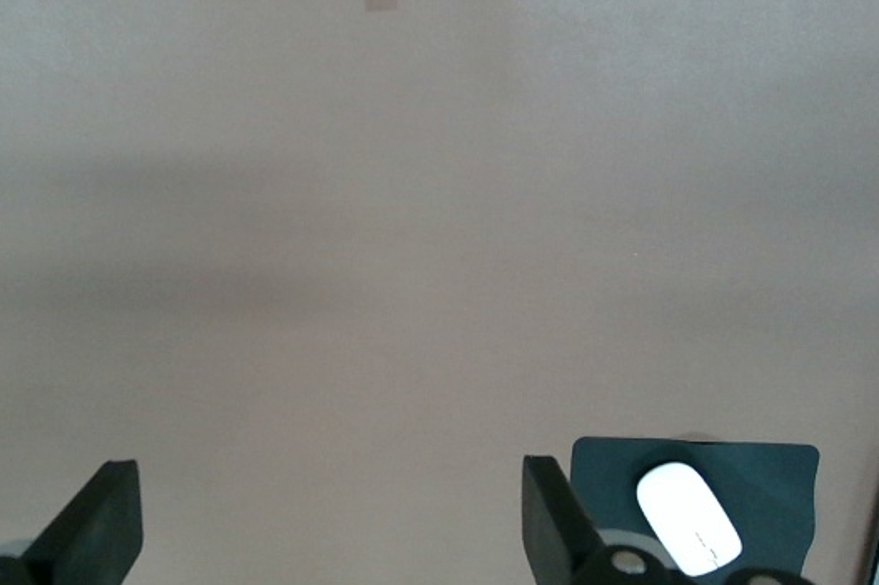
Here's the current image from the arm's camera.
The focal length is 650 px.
1. Measure the width of the white mouse located at [683, 510] from the image. A rough figure will do. Reply in plain English.
Looks like 6 centimetres.
2. how far away is the white mouse located at [683, 510] from the camera in this shot
A rough figure will do. Reply in plain English.
The depth is 53 centimetres.
